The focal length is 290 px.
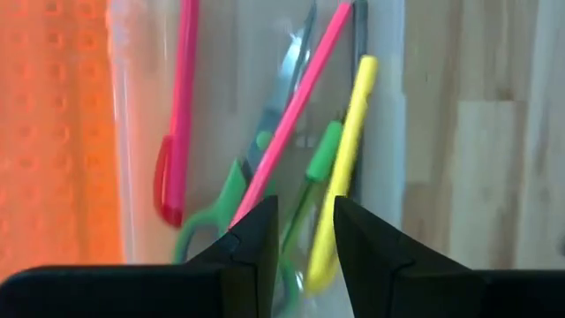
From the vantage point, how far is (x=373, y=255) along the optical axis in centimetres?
6.9

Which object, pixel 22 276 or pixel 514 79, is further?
pixel 514 79

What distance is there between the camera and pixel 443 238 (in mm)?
178

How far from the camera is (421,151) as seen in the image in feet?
0.57

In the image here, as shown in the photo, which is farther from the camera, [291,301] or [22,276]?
[291,301]

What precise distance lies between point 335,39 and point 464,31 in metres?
0.08

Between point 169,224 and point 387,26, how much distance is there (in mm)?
167

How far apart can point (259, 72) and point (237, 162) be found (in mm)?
52

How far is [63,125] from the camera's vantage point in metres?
0.16

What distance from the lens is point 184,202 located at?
0.16 metres

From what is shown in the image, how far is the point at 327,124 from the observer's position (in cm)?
16.5

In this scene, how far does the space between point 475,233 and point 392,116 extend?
9.2cm

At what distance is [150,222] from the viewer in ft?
0.51

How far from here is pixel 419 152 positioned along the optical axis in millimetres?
172

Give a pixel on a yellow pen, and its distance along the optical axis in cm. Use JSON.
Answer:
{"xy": [346, 146], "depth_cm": 15.4}

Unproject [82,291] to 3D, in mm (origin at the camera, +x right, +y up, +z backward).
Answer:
(-24, -15, -34)

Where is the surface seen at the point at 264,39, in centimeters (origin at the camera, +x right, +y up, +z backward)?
(-1.1, 6.9, -16.1)

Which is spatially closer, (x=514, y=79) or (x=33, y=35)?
(x=33, y=35)

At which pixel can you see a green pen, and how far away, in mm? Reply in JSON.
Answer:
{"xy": [320, 159], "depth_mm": 156}
